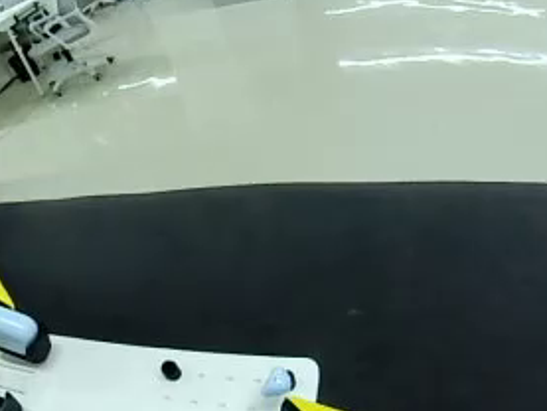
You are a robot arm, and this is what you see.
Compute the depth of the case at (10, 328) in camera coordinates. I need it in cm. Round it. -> 26 centimetres
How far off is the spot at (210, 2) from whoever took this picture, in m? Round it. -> 3.87 metres
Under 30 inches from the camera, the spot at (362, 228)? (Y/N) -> Y
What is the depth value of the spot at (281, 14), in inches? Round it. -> 125 inches
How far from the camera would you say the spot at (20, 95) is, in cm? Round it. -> 318 centimetres
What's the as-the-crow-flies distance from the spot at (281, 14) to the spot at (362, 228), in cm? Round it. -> 322 centimetres
